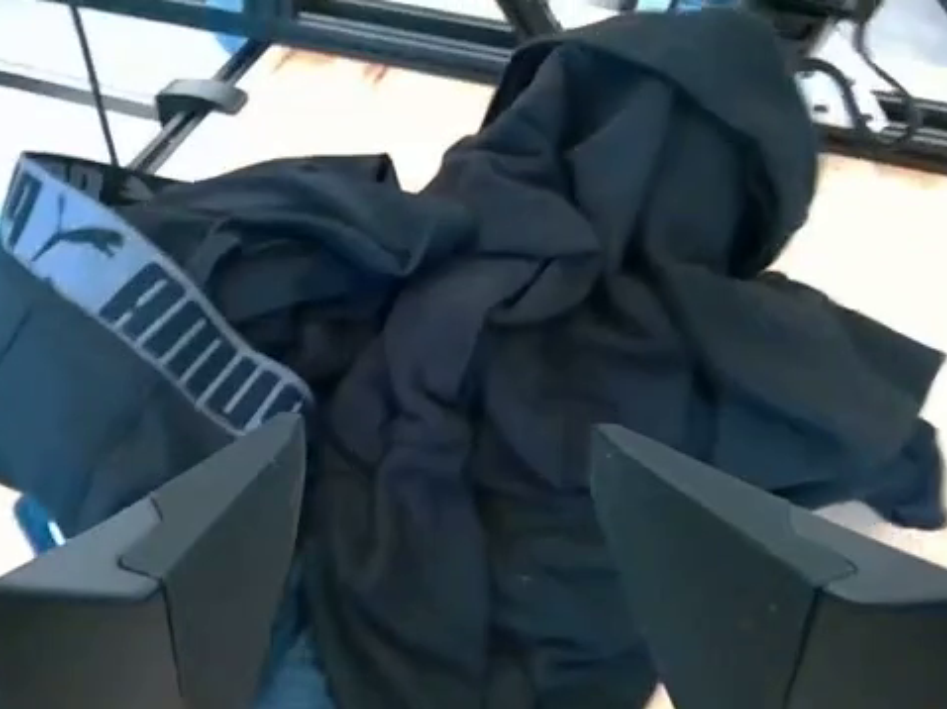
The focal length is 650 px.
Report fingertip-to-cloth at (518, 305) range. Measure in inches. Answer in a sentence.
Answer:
Right now, the cloth at (518, 305) is 4.4 in from the gripper tips.
